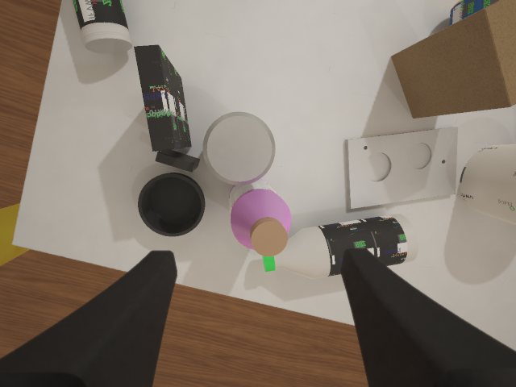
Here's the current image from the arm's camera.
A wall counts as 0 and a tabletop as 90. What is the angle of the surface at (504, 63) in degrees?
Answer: 89
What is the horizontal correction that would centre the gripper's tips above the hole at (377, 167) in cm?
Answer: 20.2
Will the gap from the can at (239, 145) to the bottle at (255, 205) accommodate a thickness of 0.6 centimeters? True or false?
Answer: true
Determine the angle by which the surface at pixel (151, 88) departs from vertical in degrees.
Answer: 90
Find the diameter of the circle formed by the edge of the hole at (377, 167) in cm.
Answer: 4.1
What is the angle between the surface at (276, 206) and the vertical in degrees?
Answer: 28
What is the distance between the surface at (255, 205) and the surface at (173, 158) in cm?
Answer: 10.7
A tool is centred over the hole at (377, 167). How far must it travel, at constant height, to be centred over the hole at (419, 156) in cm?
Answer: 6.4
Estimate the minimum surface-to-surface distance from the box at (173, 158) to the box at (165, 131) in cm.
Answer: 0.4
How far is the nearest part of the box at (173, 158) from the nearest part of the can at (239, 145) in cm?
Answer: 1.5
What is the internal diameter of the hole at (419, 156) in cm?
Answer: 3.8
